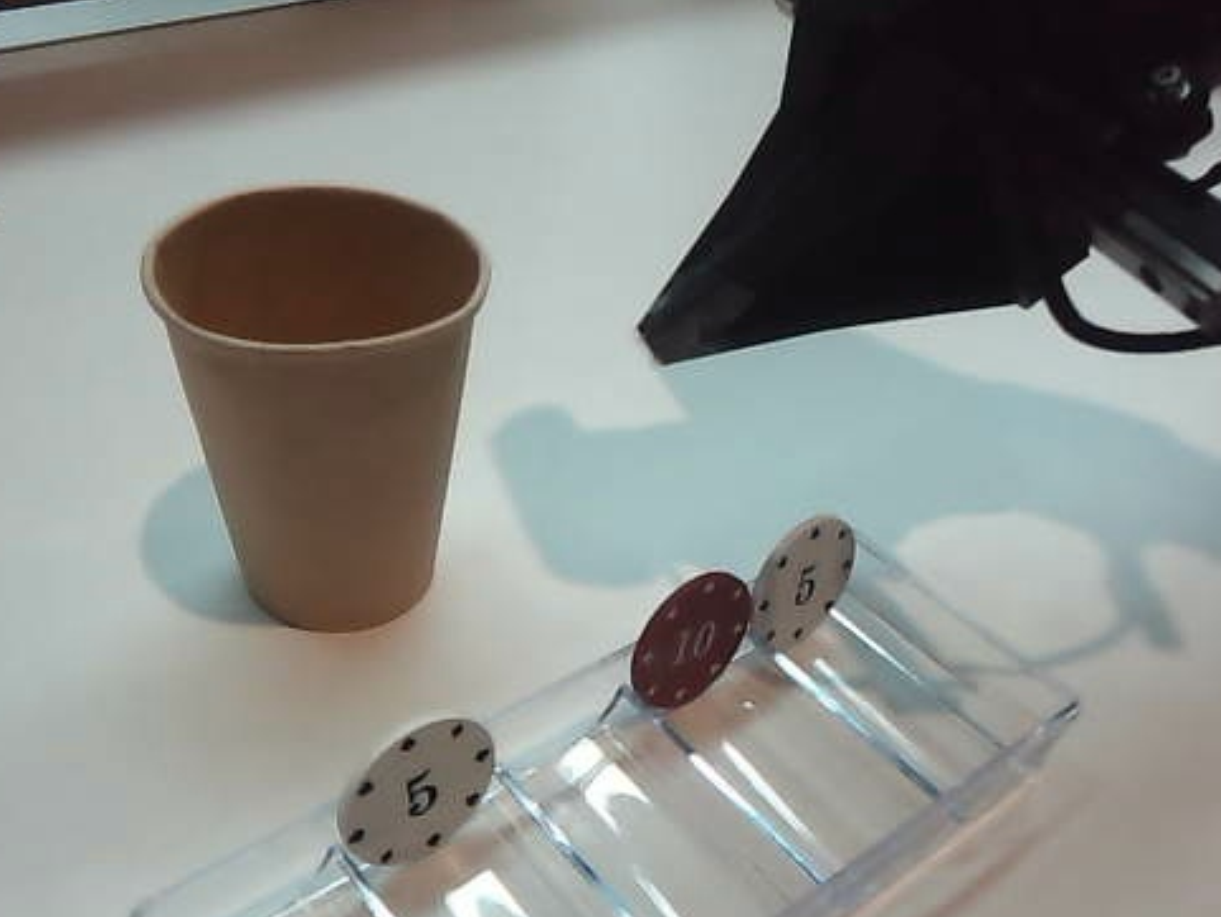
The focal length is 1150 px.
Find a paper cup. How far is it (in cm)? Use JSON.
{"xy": [322, 401], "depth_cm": 24.6}
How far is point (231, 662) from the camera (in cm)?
29.0
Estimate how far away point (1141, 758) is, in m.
0.296
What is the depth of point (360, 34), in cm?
59.9
